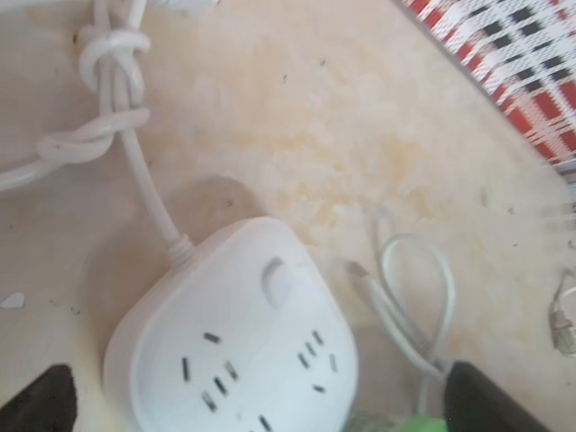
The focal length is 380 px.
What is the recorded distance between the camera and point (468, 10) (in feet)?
1.556

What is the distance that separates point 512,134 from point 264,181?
1.615 feet

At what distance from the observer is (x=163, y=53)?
0.593ft

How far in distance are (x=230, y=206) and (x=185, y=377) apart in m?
0.081

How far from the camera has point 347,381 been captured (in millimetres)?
193

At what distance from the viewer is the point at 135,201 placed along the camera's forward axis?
0.535ft

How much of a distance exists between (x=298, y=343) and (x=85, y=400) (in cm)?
8.6

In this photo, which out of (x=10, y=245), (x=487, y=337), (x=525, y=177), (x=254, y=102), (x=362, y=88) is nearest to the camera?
(x=10, y=245)

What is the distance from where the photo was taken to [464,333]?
13.59 inches

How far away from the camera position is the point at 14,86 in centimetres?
13.4

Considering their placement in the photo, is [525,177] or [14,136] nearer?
[14,136]

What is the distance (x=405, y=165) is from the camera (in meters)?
0.332

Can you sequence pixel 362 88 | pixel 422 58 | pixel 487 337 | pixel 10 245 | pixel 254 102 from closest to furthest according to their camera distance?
pixel 10 245
pixel 254 102
pixel 362 88
pixel 487 337
pixel 422 58

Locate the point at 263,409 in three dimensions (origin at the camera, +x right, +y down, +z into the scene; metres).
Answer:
(-0.011, 0.070, 0.158)

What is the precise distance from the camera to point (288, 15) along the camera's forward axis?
0.845 ft

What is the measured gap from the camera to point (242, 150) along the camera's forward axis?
20.6 cm

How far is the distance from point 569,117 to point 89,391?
75.6cm

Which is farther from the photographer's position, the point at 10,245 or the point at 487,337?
the point at 487,337

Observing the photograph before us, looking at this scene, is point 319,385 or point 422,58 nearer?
point 319,385

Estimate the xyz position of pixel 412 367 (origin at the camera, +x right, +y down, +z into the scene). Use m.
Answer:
(0.083, 0.095, 0.280)

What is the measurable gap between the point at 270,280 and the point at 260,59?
0.133 meters

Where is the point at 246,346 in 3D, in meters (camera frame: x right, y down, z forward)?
(-0.018, 0.048, 0.158)

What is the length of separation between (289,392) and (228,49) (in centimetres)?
16.8
